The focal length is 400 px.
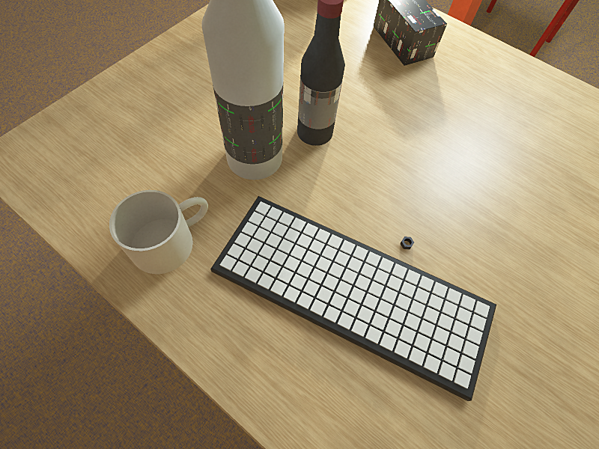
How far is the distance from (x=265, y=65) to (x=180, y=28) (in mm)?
441

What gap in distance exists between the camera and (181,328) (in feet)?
1.642

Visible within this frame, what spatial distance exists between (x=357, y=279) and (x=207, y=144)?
322 millimetres

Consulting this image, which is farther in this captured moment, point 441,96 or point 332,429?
point 441,96

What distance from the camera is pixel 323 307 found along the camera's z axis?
1.654ft

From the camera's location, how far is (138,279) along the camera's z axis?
52.8 cm

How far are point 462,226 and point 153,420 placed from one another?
116.7 cm

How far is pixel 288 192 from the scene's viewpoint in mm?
603

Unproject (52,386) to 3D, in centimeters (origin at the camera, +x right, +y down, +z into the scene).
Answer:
(-81.4, 53.3, 130.6)

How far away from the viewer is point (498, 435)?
1.510 ft

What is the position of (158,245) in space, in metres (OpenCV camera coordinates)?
(-0.167, 0.025, 0.470)

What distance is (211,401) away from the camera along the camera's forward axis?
1.306 m

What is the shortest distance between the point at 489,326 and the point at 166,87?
0.629m

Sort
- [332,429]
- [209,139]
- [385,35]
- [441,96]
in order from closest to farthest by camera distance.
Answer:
1. [332,429]
2. [209,139]
3. [441,96]
4. [385,35]

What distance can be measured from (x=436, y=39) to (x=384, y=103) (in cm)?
16.0

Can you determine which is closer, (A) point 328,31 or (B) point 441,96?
(A) point 328,31

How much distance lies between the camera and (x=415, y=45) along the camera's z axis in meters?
0.711

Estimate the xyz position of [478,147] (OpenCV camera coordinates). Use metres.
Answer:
(0.300, -0.129, 0.663)

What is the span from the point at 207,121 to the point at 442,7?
7.442 feet

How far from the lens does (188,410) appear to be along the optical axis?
50.82 inches

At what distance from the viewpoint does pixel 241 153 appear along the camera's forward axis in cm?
55.8

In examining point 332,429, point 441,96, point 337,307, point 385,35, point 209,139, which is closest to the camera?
point 332,429

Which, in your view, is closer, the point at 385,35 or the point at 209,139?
the point at 209,139
